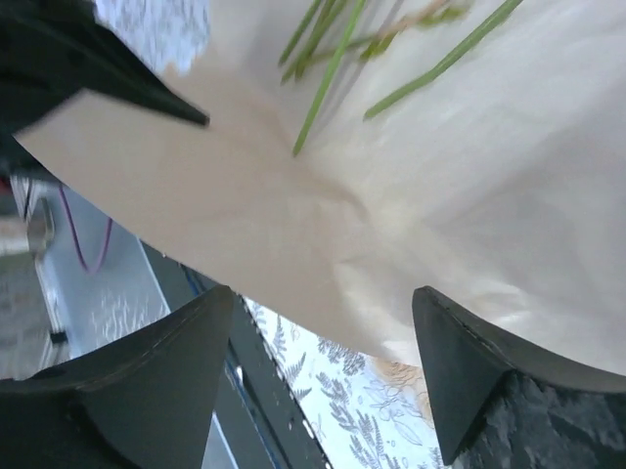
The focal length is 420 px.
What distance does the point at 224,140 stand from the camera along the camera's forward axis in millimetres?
268

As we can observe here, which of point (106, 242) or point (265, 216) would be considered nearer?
point (265, 216)

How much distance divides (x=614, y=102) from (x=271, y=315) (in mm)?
272

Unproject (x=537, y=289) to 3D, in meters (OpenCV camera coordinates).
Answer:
(0.112, 0.027, 0.206)

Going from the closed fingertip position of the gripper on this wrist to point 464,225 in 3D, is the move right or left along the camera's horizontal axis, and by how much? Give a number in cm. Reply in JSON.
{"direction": "right", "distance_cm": 8.0}

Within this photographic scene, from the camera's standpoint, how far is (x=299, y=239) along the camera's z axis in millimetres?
251

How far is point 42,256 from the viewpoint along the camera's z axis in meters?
0.847

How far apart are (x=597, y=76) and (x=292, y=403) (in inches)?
11.70

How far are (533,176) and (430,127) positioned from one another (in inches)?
2.49

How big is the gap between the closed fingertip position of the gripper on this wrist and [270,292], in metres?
0.081

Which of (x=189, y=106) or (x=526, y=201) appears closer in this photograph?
(x=526, y=201)

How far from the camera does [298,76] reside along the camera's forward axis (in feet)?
1.024

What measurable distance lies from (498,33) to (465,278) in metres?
0.128

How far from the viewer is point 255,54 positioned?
0.345m

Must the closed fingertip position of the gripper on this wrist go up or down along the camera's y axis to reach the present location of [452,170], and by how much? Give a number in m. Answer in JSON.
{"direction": "up", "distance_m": 0.056}

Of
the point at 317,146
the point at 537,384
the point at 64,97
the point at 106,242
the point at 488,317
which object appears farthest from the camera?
the point at 106,242

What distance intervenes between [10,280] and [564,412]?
2.589m

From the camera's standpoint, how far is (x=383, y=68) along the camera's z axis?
259mm

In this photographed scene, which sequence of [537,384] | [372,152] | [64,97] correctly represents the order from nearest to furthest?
[537,384]
[64,97]
[372,152]

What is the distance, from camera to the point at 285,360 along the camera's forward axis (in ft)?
1.133

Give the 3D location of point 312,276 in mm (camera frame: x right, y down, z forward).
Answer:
(0, 24, 245)

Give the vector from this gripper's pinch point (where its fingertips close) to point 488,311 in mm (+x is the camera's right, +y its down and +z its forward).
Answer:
(91, 21, 75)

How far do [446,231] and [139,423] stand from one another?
198 millimetres

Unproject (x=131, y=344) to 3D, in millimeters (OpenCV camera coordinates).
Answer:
(-39, 23, 91)

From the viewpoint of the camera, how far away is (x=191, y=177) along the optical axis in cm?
23.8

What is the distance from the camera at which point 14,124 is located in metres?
0.187

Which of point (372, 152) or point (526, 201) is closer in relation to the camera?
point (526, 201)
